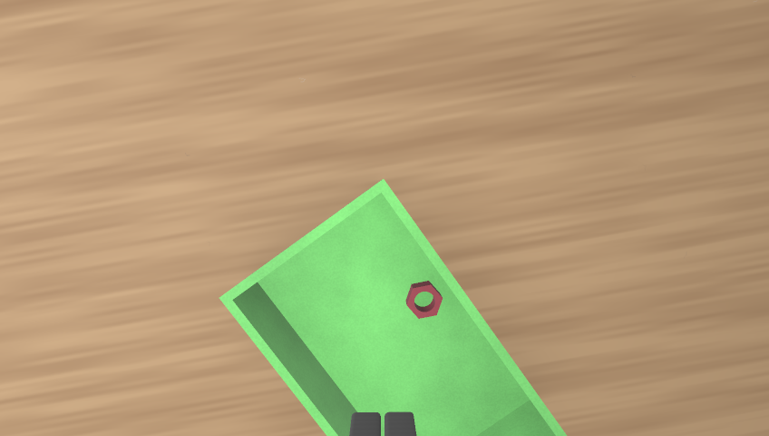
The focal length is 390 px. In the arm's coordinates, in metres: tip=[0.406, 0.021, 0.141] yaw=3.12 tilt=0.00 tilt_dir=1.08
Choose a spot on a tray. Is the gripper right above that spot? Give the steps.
Tray: at (373, 335)
Spot straight below the gripper: (381, 347)
Gap right in the picture ≈ -0.003 m
Gap up in the picture ≈ 0.005 m
Picture right, in the arm's axes = (cos(yaw), sin(yaw)) = (cos(3.12), sin(3.12)) = (-1.000, 0.022)
Picture up, in the arm's axes = (-sin(yaw), cos(yaw)) = (-0.022, -1.000)
Move = gap right · picture right + gap up · picture up = -0.003 · (-1.000, 0.022) + 0.005 · (-0.022, -1.000) = (0.003, -0.005) m
Goal = tip + move = (0.406, 0.021) + (0.003, -0.005) = (0.409, 0.016) m
Length of the move = √(0.003² + (-0.005)²) = 0.006 m
Lined up (within 0.02 m)? 0.006 < 0.02, so yes
